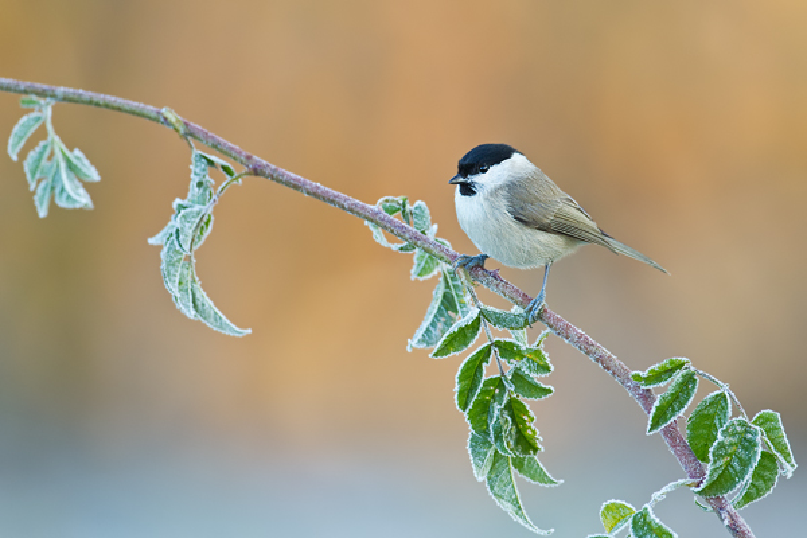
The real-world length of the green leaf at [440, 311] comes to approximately 3.3 cm.
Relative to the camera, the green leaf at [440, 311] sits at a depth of 46.0 cm.
